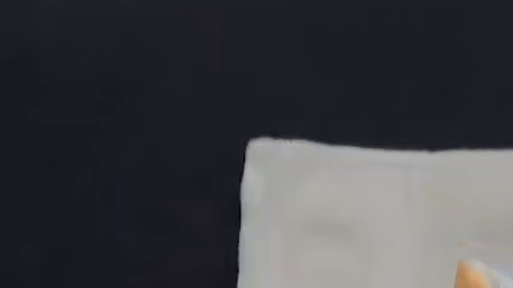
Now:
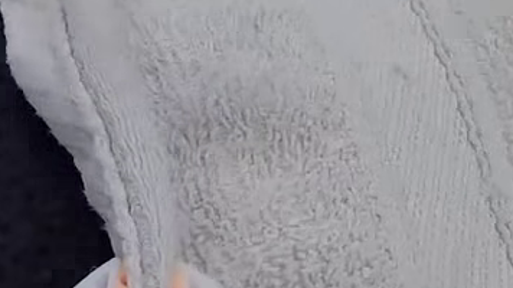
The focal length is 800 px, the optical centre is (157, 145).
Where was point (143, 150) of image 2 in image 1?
[298, 231]
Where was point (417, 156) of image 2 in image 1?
[394, 256]
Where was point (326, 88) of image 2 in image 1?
[368, 226]
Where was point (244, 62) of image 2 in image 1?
[340, 211]
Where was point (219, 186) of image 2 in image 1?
[321, 249]
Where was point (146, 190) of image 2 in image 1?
[296, 244]
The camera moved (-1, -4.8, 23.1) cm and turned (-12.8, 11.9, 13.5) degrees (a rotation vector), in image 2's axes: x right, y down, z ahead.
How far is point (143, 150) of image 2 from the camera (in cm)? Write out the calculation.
Same point in image 1: (298, 231)
Lens distortion: small
Without the rotation = (298, 231) rotated by (12.8, -11.9, -13.5) degrees = (126, 37)
Shift in y = 37 - 150 = -113 px
Pixels from centre = 37 - 145 = -108 px
Depth = (focal length * move down - pixels from centre * move ahead) / shift = (800 * (-4.8) - (-108) * 23.1) / (-113) = (-3840 - (-2494.8)) / (-113) = -1345.2 / (-113) = 11.9 cm
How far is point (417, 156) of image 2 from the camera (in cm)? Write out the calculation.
Same point in image 1: (394, 256)
Lens distortion: too large to triangulate
Depth by eye ~ 12.9 cm
